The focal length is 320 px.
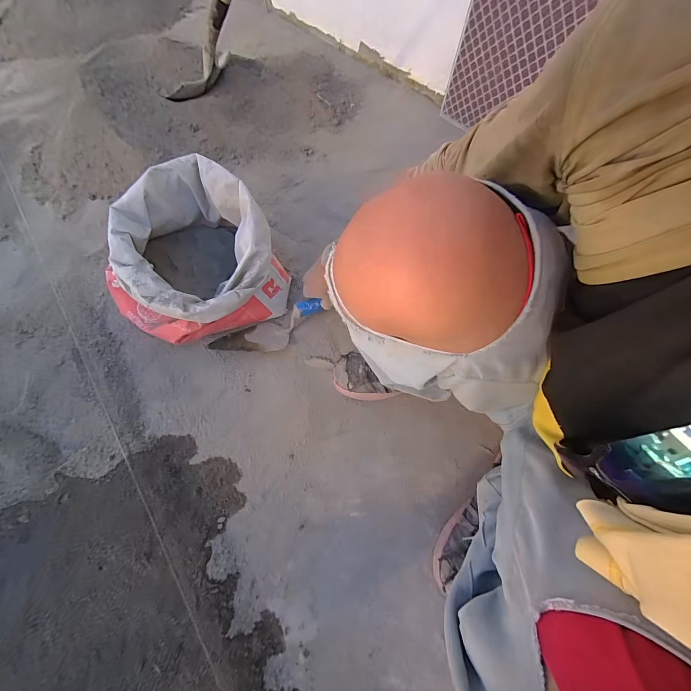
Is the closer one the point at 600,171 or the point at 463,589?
the point at 600,171

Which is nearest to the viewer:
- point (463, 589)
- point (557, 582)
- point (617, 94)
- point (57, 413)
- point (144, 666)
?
point (617, 94)

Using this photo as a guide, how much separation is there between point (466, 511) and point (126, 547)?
0.532 meters

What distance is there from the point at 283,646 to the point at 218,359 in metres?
0.479

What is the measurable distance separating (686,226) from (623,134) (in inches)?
2.04

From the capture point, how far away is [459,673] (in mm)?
206

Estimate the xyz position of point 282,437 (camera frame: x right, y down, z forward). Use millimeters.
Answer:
(-116, 169, 582)

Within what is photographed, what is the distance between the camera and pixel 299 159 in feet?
3.007

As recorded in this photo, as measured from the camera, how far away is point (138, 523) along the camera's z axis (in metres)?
0.507

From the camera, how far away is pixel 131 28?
1.192 m

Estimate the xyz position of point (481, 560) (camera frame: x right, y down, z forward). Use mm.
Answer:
(120, 190, 280)

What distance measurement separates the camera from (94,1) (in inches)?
43.52

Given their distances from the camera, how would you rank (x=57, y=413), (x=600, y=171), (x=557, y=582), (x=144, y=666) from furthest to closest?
(x=57, y=413)
(x=144, y=666)
(x=557, y=582)
(x=600, y=171)

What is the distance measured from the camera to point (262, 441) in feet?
1.902

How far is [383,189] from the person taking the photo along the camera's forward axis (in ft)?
2.962

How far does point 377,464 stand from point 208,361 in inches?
15.34

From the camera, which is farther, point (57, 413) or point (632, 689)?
point (57, 413)

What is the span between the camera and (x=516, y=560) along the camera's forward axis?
0.232 metres

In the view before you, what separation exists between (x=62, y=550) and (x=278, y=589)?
0.342 meters

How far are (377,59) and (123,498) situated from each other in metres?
1.467

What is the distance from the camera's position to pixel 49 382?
585 mm

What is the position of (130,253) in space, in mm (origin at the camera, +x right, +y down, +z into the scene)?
(-372, -159, 547)

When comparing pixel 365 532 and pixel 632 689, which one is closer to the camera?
pixel 632 689
